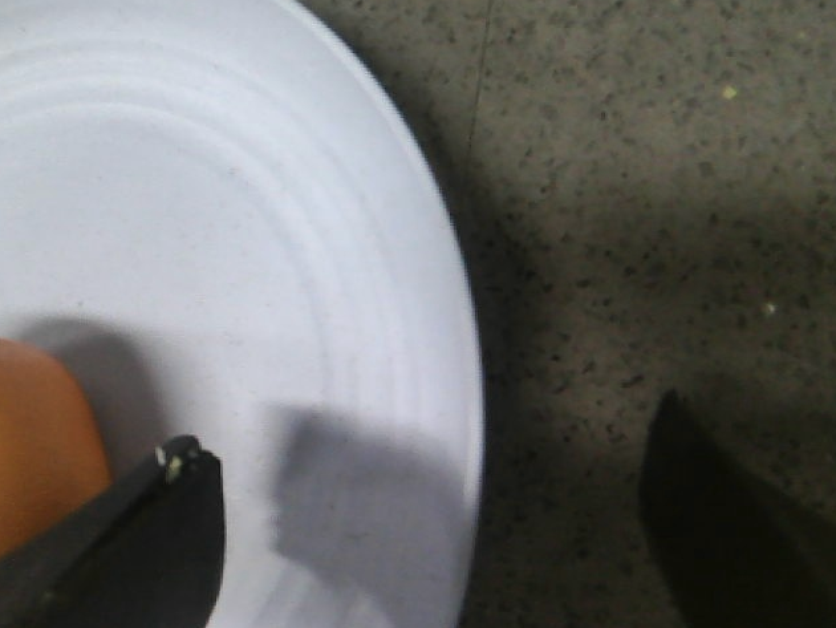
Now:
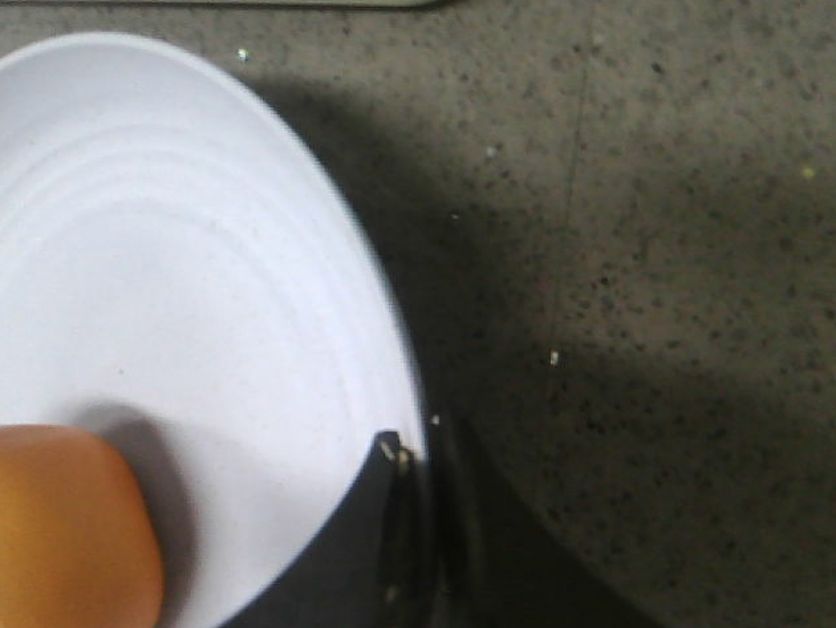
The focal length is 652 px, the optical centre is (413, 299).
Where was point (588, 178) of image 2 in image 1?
[489, 98]
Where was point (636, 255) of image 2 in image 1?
[542, 182]
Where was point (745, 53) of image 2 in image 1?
out of view
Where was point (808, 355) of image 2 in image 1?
[734, 286]
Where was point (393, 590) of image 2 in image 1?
on the gripper
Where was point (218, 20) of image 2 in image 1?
out of view
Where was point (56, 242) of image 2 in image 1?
out of view
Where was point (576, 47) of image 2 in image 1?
out of view
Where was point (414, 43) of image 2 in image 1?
out of view
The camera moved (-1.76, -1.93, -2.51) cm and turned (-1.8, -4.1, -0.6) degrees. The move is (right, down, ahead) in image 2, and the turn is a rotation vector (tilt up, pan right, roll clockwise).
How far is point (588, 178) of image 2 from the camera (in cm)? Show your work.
Match in image 1: (489, 98)
Lens distortion: small
Without the rotation = (489, 98) rotated by (1.8, 4.1, 0.6) degrees = (540, 74)
Shift in y = 74 - 178 = -104 px
Pixels from centre = 74 - 299 = -225 px
Depth = (focal length * move down - pixels from centre * move ahead) / shift = (652 * (-1.93) - (-225) * (-2.51)) / (-104) = (-1258.36 - 564.75) / (-104) = -1823.11 / (-104) = 17.5 cm
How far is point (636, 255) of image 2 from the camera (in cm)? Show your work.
Match in image 1: (542, 182)
Lens distortion: small
Without the rotation = (542, 182) rotated by (1.8, 4.1, 0.6) degrees = (594, 160)
Shift in y = 160 - 255 = -95 px
Pixels from centre = 160 - 299 = -139 px
Depth = (focal length * move down - pixels from centre * move ahead) / shift = (652 * (-1.93) - (-139) * (-2.51)) / (-95) = (-1258.36 - 348.89) / (-95) = -1607.25 / (-95) = 16.9 cm
